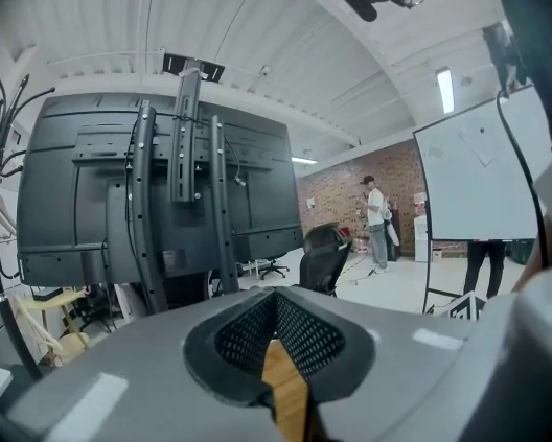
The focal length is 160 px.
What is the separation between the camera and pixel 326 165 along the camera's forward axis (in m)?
3.815

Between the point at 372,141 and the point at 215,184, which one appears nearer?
the point at 215,184

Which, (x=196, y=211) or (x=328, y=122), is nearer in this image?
(x=196, y=211)

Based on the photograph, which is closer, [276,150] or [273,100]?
[276,150]

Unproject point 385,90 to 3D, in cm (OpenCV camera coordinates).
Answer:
(154.9, -183.0, 153.8)

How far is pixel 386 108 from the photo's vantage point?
191.1 centimetres

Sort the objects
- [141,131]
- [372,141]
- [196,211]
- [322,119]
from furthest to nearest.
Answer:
[372,141] > [322,119] > [196,211] > [141,131]

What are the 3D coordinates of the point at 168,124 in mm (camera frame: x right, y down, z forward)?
(-319, -282, 367)

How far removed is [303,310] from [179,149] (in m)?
0.489

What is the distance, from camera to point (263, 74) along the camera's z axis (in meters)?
1.405

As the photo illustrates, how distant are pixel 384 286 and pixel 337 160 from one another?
2.976 meters

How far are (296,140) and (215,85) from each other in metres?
1.956

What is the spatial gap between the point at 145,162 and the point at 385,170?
3702mm

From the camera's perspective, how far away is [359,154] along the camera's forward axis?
315.9 cm

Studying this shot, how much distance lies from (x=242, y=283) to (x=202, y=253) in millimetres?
2306

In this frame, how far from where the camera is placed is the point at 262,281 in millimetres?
2491

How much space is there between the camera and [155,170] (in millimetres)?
378

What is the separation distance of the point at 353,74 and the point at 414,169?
212.0 centimetres

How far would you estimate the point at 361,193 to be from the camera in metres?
3.270

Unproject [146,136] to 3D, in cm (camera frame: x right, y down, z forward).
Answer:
(-32.6, -20.9, 29.9)

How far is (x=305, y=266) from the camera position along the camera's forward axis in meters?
0.748

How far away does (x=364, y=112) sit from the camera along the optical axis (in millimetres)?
2120

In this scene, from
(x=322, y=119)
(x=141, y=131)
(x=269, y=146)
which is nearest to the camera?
(x=141, y=131)
